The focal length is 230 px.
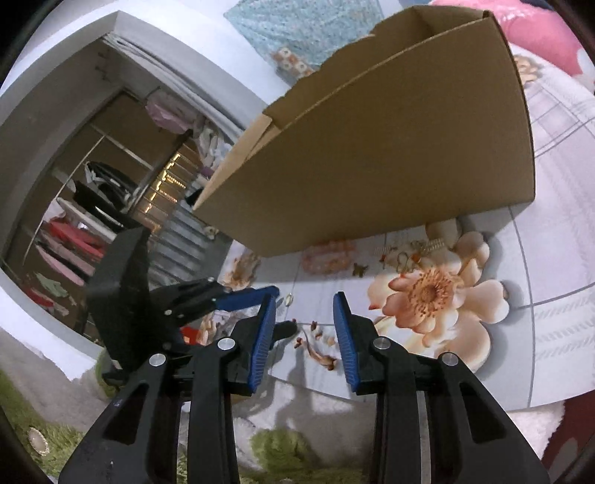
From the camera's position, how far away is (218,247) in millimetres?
2237

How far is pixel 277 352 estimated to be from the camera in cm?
23.9

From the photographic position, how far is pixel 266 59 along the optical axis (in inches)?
64.20

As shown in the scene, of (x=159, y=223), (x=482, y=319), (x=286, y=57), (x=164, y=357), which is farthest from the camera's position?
(x=159, y=223)

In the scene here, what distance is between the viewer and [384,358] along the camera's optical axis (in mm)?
70

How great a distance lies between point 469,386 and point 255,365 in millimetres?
76

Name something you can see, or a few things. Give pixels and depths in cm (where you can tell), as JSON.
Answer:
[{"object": "ring", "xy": [289, 299]}, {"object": "box", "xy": [372, 167]}, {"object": "open wardrobe", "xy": [111, 193], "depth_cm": 154.1}]

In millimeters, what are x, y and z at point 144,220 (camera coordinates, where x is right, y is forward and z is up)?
(-1802, 2116, 277)

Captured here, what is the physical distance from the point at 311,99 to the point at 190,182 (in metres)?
2.665

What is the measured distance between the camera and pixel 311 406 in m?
0.173

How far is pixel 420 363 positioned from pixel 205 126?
232.0 centimetres

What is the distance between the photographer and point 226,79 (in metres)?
1.385

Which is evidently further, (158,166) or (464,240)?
(158,166)

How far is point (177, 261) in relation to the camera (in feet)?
7.801

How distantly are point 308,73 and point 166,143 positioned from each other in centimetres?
198.2

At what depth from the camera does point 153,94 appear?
1.780 metres

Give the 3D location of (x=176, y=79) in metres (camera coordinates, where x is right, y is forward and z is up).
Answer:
(-1.054, 1.292, 1.354)

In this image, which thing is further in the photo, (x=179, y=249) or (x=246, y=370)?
(x=179, y=249)
